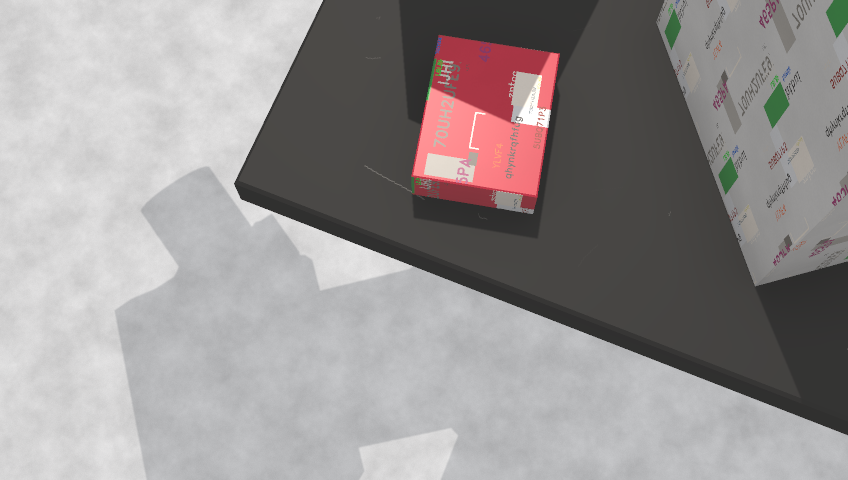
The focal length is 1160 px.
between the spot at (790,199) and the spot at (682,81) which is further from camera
spot at (682,81)
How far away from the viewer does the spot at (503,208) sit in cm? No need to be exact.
62
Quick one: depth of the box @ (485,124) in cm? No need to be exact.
60
